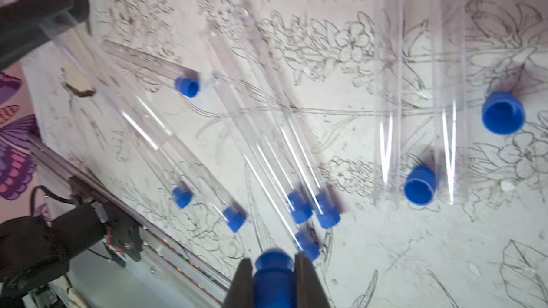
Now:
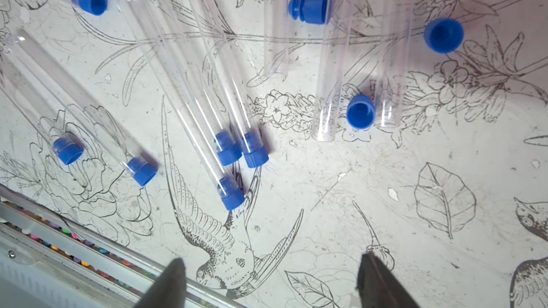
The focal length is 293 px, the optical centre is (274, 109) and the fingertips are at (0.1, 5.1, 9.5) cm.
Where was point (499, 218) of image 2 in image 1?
out of view
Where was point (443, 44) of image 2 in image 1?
[501, 124]
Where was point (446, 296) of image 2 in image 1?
out of view
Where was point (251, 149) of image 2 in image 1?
[323, 209]
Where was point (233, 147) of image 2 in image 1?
[304, 207]
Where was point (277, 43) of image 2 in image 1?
[334, 115]
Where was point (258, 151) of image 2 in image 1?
[330, 212]
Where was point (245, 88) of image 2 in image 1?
[311, 154]
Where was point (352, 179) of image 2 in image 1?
[425, 248]
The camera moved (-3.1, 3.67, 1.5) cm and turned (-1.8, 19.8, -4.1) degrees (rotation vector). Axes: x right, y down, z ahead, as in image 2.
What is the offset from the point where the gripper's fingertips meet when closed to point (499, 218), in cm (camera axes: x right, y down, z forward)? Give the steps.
In image 1: out of view, so can't triangulate
Estimated depth ≈ 17.4 cm
Right of the camera ≈ 13.4 cm
Down from the camera ≈ 6.1 cm
From the fingertips = (right, down, depth) - fingertips = (13.4, 6.1, 17.4) - (0.1, 5.1, 9.5) = (13.3, 1.0, 7.9) cm
Is that point where the fingertips would close? no
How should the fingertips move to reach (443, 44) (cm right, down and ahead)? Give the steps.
In image 1: (501, 124)
Lens distortion: small
Corrected for the turn = (501, 124) rotated by (1.8, -19.8, 4.1) degrees = (368, 123)
Parallax in y = 123 - 44 = 79 px
Pixels from centre = 123 - 109 = 14 px
Depth = (focal length · move down - pixels from centre · move ahead) / parallax = (293 · 3.67 - 14 · 1.5) / 79 = (1075.31 - 21) / 79 = 1054.31 / 79 = 13.3 cm
Right of the camera ≈ 7.6 cm
Down from the camera ≈ -2.7 cm
From the fingertips = (right, down, depth) - fingertips = (7.6, -2.7, 13.3) - (0.1, 5.1, 9.5) = (7.5, -7.8, 3.8) cm
Is that point where the fingertips would close? no
